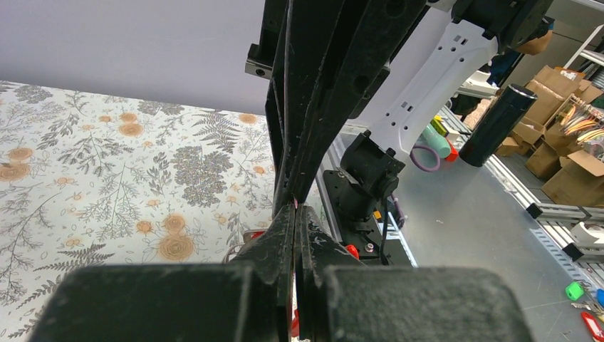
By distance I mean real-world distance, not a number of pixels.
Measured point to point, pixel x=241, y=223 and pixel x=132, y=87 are sixteen inches apart.
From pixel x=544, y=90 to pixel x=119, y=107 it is one hundred forty-five inches.
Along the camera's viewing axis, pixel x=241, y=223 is nineteen inches out.
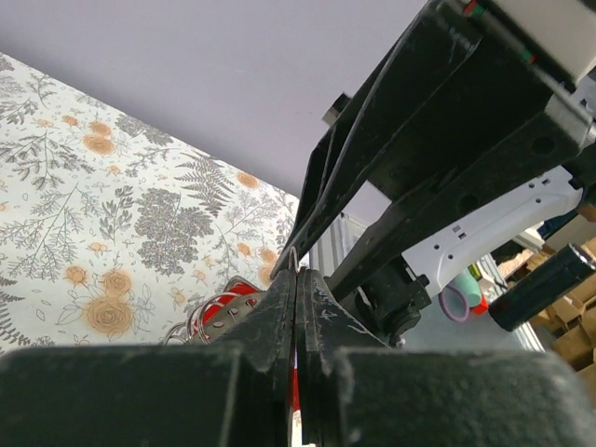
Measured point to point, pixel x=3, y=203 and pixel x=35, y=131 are six inches apart.
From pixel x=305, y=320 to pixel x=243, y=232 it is twenty inches.
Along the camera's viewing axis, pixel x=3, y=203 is seventeen inches out.
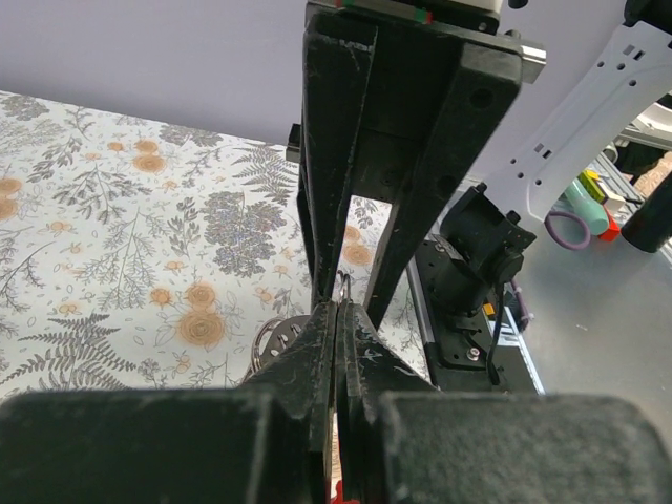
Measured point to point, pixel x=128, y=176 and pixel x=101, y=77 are eight inches apart.
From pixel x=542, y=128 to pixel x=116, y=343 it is seventeen inches.
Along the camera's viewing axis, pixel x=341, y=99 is six inches out.
